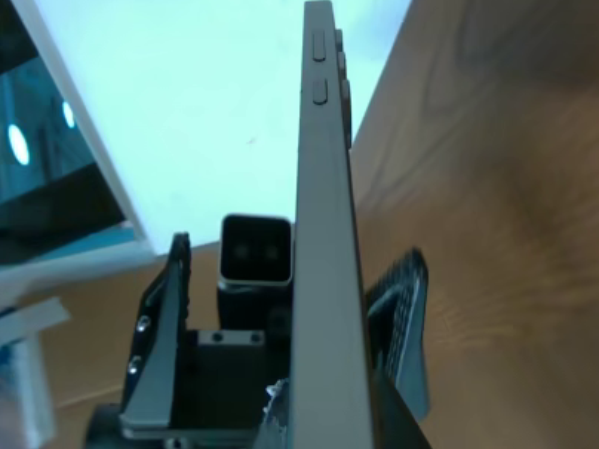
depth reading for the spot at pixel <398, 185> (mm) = 640
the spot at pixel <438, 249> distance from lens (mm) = 568
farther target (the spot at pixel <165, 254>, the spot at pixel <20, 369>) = spot at pixel <165, 254>
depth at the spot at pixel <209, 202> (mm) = 818
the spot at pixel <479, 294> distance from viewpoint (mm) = 501
